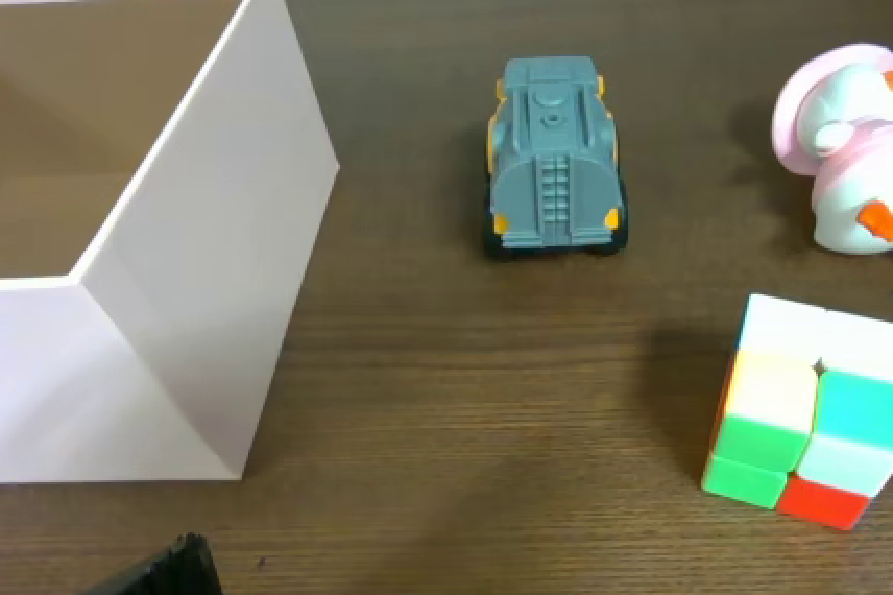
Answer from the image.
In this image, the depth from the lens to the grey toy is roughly 27 centimetres.
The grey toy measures 5 centimetres across.
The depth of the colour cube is 19 centimetres.
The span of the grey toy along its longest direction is 8 centimetres.
